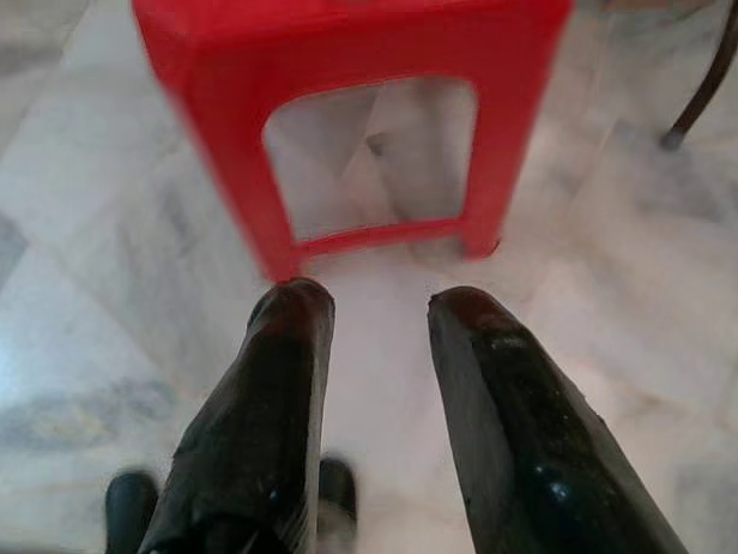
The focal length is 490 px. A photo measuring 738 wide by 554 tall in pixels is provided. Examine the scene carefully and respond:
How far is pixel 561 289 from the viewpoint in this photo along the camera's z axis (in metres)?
0.675

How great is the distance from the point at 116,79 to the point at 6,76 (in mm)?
199

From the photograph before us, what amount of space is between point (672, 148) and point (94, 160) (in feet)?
2.982

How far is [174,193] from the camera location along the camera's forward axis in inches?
28.82

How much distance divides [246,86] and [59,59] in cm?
74.8

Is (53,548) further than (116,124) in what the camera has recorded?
No

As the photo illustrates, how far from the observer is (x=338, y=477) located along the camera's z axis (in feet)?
2.002

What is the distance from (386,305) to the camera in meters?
0.675

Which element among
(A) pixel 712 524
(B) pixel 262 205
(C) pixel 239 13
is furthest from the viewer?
(A) pixel 712 524

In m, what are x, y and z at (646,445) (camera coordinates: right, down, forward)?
(0.361, 0.219, 0.629)

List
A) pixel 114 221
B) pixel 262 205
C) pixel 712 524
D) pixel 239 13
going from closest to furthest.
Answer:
pixel 239 13, pixel 262 205, pixel 712 524, pixel 114 221

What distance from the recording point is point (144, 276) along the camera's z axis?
2.298 ft

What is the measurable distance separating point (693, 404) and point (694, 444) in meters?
0.050

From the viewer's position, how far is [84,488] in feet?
2.079

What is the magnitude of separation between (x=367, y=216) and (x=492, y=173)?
271mm

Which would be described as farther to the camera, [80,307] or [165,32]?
[80,307]

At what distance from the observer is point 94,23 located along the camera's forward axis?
2.725 feet

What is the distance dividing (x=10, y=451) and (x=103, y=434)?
0.430ft

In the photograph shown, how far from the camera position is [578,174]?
2.349ft

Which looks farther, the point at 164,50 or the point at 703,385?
the point at 703,385

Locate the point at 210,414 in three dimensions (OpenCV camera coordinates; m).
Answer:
(-0.021, 0.018, 0.063)

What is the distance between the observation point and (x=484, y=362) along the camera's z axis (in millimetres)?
69

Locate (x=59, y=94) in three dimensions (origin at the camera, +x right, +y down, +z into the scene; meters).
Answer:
(-0.528, -0.311, 0.810)
